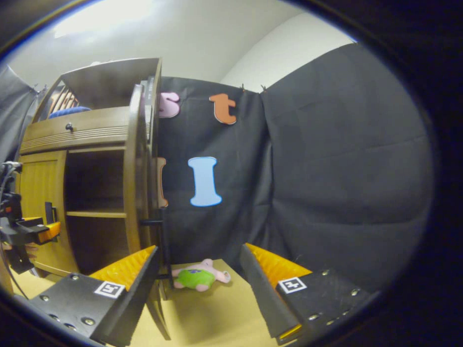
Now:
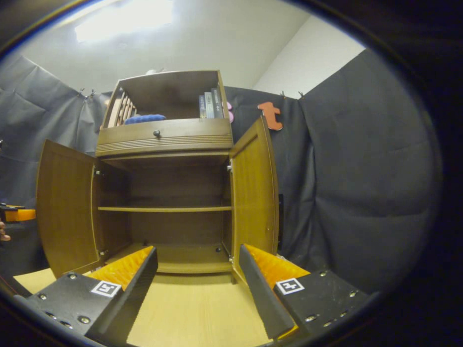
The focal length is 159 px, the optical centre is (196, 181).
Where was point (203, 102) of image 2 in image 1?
[136, 91]
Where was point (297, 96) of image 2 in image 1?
[259, 89]
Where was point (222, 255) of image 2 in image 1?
hidden
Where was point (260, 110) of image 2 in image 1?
[211, 102]
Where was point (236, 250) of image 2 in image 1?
hidden
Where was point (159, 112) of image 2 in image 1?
[101, 105]
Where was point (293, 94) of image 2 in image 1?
[255, 88]
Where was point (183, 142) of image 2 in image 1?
[93, 135]
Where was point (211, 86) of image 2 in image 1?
[150, 74]
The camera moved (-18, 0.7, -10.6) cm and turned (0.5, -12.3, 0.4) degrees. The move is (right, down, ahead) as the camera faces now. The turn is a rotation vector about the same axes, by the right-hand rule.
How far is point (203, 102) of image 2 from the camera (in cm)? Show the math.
In image 1: (136, 91)
Lens distortion: too large to triangulate
Depth by eye ≈ 73.8 cm
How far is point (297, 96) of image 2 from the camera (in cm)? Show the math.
In image 1: (259, 89)
Lens distortion: too large to triangulate
Depth by eye ≈ 118.2 cm
